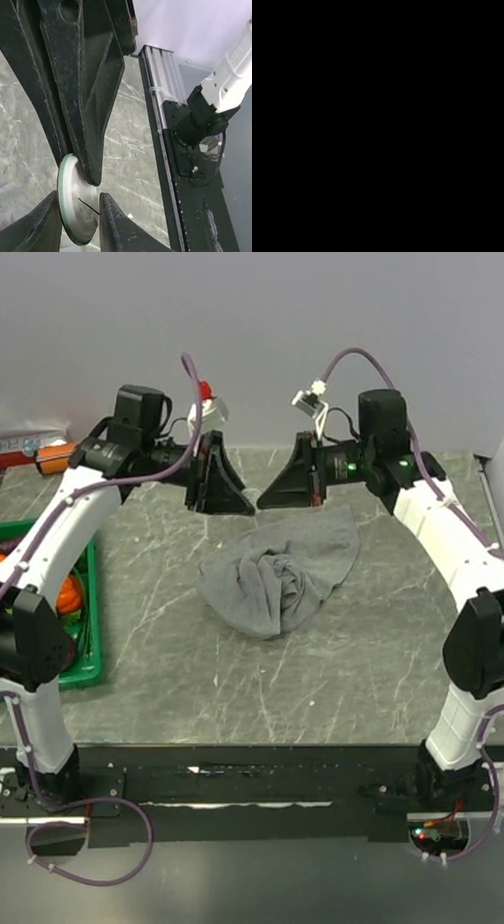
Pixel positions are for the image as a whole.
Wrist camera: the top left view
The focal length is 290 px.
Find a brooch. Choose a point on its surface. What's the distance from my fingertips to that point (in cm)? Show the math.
Where the fingertips would meet: at (80, 198), depth: about 14.9 cm
Brooch: at (77, 207), depth: about 12.3 cm
Ahead = object depth - fingertip depth = 12.3 - 14.9 = -2.6 cm
Right of the fingertips: about 0.0 cm
Down from the fingertips: about 0.1 cm
Total distance = sqrt(ahead^2 + right^2 + down^2) = sqrt((-2.6)^2 + 0.0^2 + 0.1^2) = 2.6 cm
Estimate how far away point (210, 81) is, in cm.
49.8
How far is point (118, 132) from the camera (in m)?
0.597
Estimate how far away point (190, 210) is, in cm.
56.0
